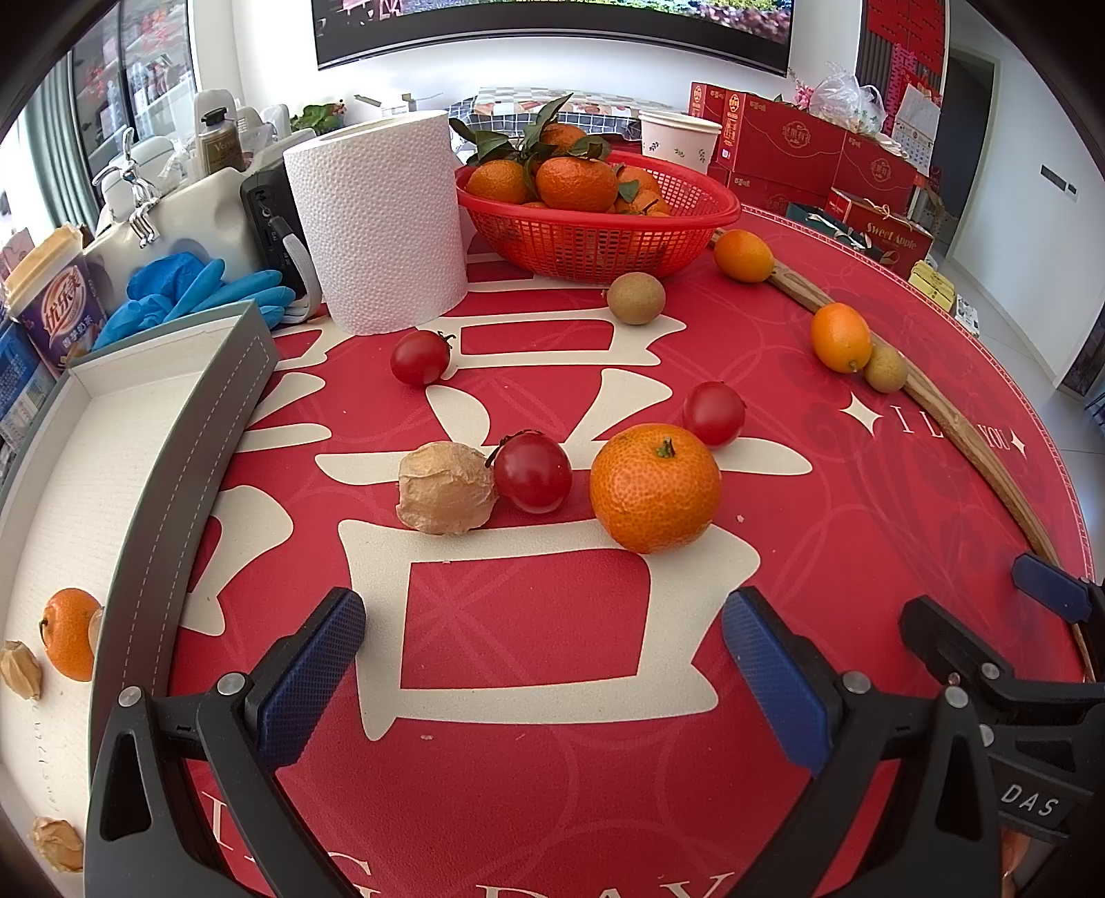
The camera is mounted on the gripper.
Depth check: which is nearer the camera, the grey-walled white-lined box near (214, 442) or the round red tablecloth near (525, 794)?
Of the grey-walled white-lined box near (214, 442) and the round red tablecloth near (525, 794), nearest the camera position is the round red tablecloth.
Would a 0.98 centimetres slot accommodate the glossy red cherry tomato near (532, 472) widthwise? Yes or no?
No.
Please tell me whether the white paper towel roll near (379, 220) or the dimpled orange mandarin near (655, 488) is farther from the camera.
Depth comparison of the white paper towel roll near (379, 220) and the dimpled orange mandarin near (655, 488): the farther is the white paper towel roll.
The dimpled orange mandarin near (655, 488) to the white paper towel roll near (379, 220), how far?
The dimpled orange mandarin near (655, 488) and the white paper towel roll near (379, 220) sit about 14.9 centimetres from each other.
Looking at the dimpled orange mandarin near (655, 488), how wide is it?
The width across the dimpled orange mandarin near (655, 488) works out to 3.5 centimetres.
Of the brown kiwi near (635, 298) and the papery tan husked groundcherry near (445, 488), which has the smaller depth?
Comparing the brown kiwi near (635, 298) and the papery tan husked groundcherry near (445, 488), the smaller distance from the camera belongs to the papery tan husked groundcherry.
